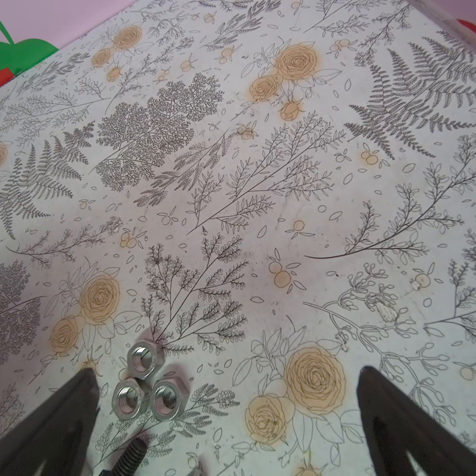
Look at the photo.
I'm trying to figure out where the silver nut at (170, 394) is compared to the tips of the gripper fingers. Can you give me x, y, z in metres? The axes follow the camera: x forward, y left, z up. (0.100, 0.043, -0.059)
